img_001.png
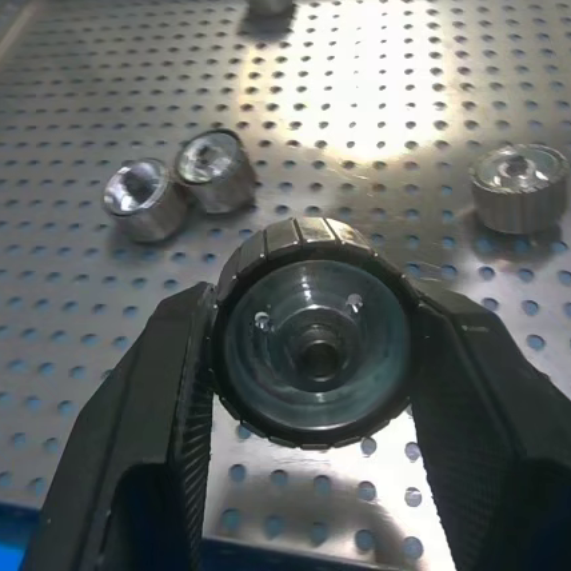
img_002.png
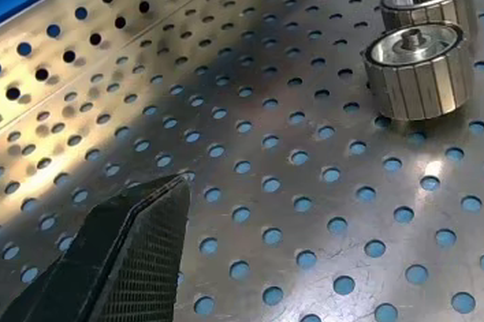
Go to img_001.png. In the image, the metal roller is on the left.
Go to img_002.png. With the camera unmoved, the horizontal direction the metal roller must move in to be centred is left.
